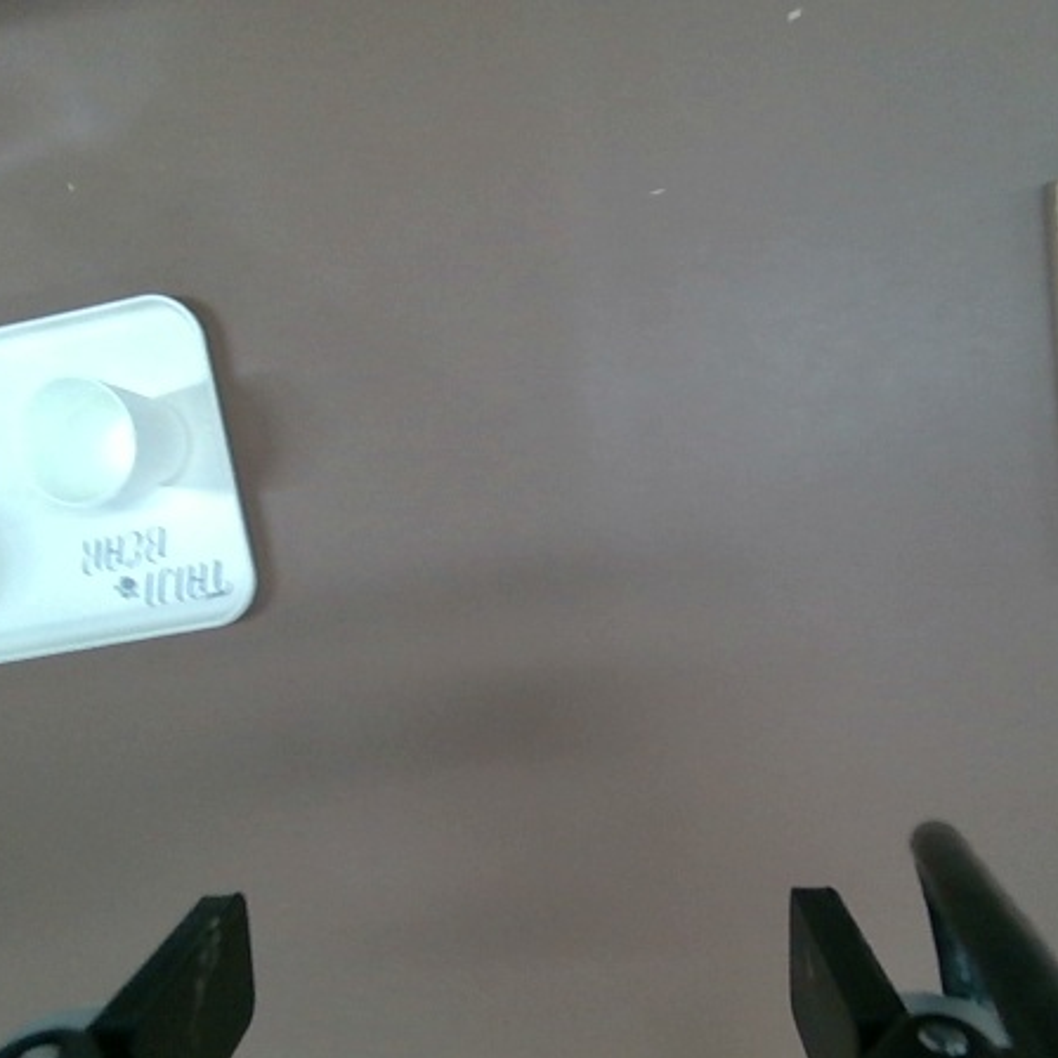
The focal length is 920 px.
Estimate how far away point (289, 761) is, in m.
0.629
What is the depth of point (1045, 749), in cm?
57.5
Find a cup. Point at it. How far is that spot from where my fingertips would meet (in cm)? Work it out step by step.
Where the fingertips would meet: pixel (519, 903), depth: about 16.4 cm
Cup: pixel (105, 442), depth: about 57.2 cm
Forward = object depth - fingertip depth = 57.2 - 16.4 = 40.8 cm
Right of the fingertips: about -28.8 cm
Down from the fingertips: about -14.0 cm
Straight-line distance = sqrt(forward^2 + right^2 + down^2) = sqrt(40.8^2 + (-28.8)^2 + (-14.0)^2) = 51.9 cm
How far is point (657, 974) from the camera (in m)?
0.620
